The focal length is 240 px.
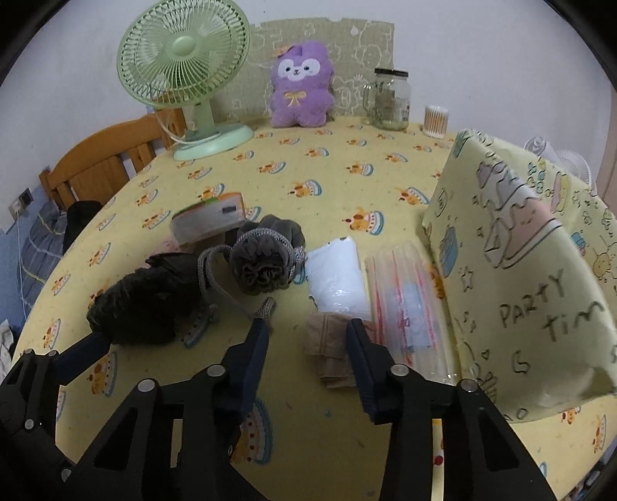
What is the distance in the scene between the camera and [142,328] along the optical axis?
11.3cm

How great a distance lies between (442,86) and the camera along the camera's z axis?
39.7 cm

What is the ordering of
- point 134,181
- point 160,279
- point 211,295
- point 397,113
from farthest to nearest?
point 397,113 → point 134,181 → point 211,295 → point 160,279

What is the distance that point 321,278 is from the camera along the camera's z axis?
5.83 inches

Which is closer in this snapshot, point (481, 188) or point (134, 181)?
point (481, 188)

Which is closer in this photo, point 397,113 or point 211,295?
point 211,295

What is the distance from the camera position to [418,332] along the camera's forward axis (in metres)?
0.111

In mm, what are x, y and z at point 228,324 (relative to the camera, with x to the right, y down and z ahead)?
(-49, 37, 142)

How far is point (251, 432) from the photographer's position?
0.316ft

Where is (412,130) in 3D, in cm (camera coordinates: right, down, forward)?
(23.6, -30.1, 43.2)

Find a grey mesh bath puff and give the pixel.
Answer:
[266, 258]

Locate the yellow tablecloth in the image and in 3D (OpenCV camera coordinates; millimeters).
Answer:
(347, 185), at (45, -89, 250)

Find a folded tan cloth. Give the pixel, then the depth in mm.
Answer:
(328, 347), 118 mm

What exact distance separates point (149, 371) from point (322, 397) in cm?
11.0

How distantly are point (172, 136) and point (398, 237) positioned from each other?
41.3 centimetres

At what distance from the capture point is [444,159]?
1.025ft

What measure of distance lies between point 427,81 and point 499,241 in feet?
1.941

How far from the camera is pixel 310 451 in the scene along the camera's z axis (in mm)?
89

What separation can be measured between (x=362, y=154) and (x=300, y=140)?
0.391 ft

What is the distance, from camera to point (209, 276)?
0.132m
